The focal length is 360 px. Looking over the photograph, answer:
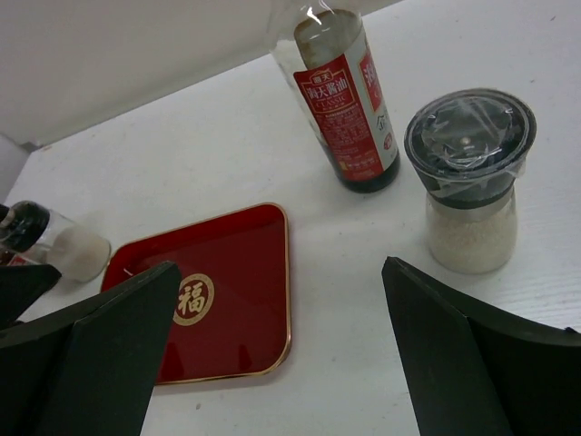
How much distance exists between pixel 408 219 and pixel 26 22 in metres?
0.645

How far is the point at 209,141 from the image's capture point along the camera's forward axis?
50.2 centimetres

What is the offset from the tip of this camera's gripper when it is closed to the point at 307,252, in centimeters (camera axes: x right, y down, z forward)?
(2.0, 1.0, 19.6)

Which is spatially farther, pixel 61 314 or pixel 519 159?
pixel 519 159

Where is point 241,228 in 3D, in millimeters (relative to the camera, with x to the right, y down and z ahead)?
(-55, 8, 389)

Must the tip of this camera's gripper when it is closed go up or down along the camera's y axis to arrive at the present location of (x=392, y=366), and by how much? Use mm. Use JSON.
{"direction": "down", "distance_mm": 89}

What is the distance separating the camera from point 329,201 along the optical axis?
36.5cm

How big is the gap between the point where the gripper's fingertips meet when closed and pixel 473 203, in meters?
0.120

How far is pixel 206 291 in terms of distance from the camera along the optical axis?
0.369m

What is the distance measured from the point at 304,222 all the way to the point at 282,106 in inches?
7.43

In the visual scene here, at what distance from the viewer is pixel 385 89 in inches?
16.20

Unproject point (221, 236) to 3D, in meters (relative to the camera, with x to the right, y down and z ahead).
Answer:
(-0.078, 0.017, 0.396)

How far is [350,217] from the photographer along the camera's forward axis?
34.5 centimetres

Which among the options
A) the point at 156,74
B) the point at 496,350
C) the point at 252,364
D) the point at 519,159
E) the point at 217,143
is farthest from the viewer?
the point at 156,74

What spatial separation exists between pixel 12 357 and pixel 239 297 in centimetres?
29.1

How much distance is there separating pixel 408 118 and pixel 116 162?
460 mm

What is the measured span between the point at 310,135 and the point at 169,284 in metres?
0.321

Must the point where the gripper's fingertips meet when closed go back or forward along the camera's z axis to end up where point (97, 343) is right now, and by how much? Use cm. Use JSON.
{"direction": "back", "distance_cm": 6.2}

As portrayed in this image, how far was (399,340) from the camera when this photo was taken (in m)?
0.126

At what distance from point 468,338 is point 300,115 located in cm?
40.6

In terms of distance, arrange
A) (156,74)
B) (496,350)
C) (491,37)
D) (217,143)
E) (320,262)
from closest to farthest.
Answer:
(496,350)
(320,262)
(491,37)
(217,143)
(156,74)

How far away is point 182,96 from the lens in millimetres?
599

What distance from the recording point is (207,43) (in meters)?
0.579

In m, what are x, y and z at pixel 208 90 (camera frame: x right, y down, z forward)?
(-0.135, -0.211, 0.574)

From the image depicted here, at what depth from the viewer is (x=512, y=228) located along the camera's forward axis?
243mm

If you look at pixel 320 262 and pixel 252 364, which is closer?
pixel 252 364

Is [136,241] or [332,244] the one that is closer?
[332,244]
